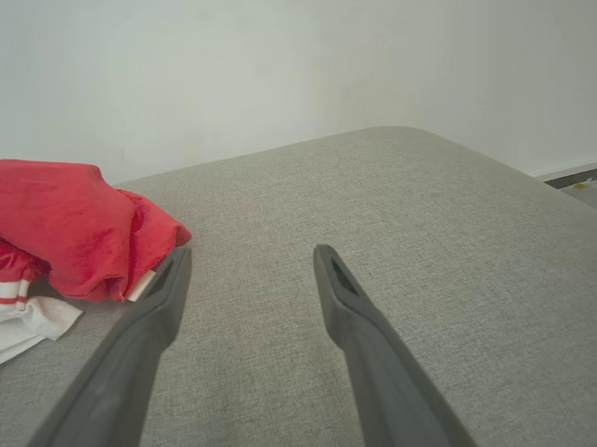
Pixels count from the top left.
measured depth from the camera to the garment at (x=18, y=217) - 17.3 cm
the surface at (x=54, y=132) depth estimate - 49.5 cm
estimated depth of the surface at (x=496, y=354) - 16.2 cm
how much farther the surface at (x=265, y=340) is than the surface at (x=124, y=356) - 11.2 cm
